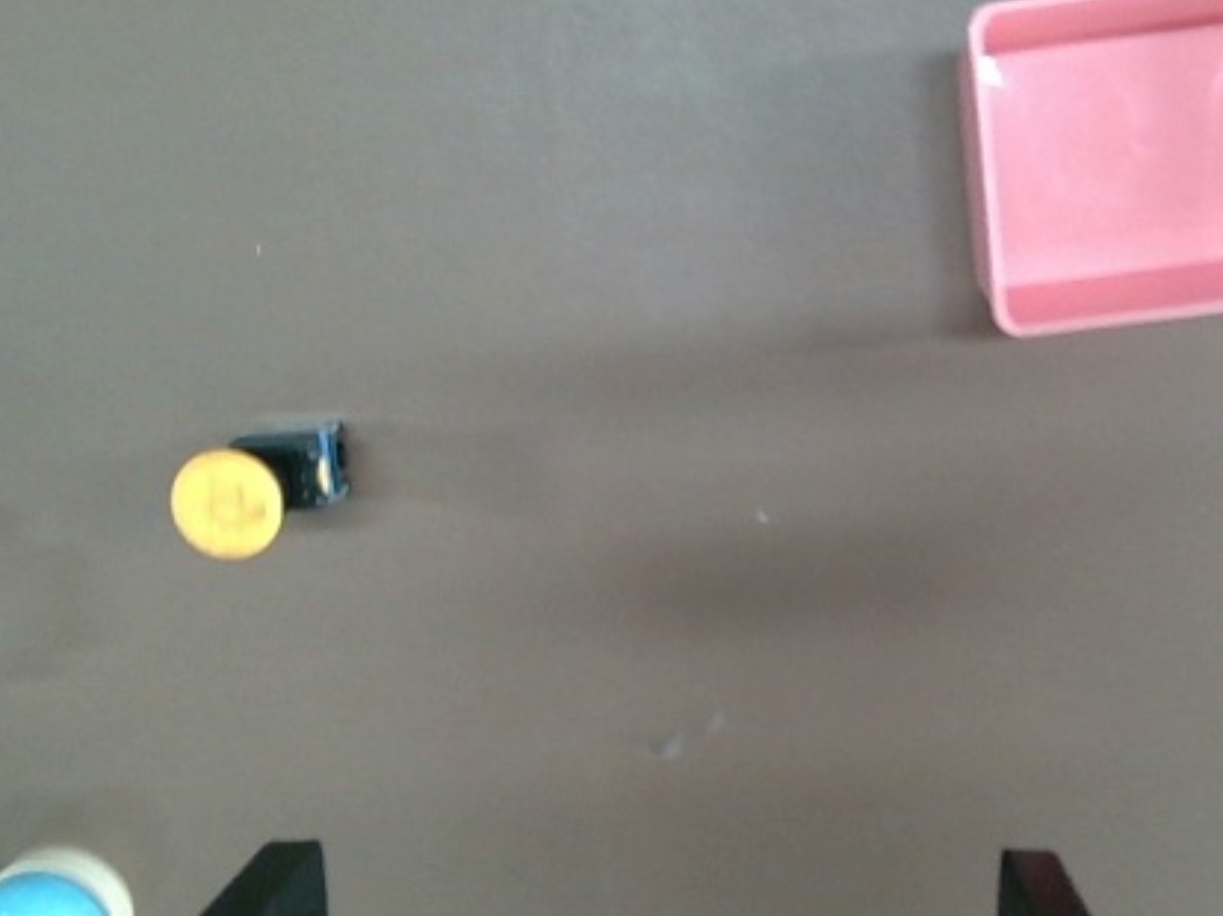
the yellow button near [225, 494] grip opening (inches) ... 1.5
